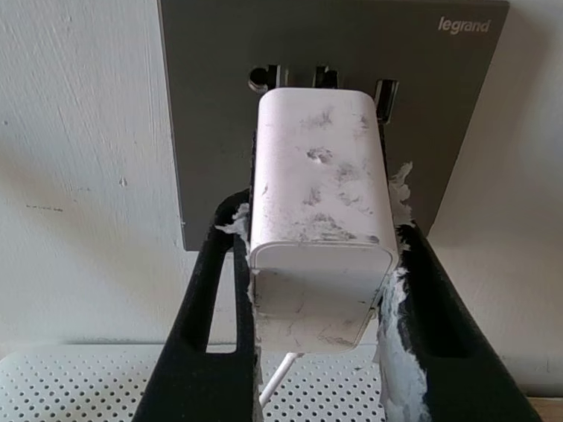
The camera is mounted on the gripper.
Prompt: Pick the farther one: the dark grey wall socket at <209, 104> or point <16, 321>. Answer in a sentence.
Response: Checking the dark grey wall socket at <209, 104> against point <16, 321>, the farther from the camera turns out to be point <16, 321>.

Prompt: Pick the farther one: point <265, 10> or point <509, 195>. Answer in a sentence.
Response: Checking point <265, 10> against point <509, 195>, the farther from the camera turns out to be point <509, 195>.

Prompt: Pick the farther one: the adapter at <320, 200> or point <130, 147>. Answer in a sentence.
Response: Checking the adapter at <320, 200> against point <130, 147>, the farther from the camera turns out to be point <130, 147>.

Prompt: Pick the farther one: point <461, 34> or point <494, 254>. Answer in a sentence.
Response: Checking point <461, 34> against point <494, 254>, the farther from the camera turns out to be point <494, 254>.

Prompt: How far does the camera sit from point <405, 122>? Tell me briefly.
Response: Point <405, 122> appears at a camera distance of 143 millimetres.

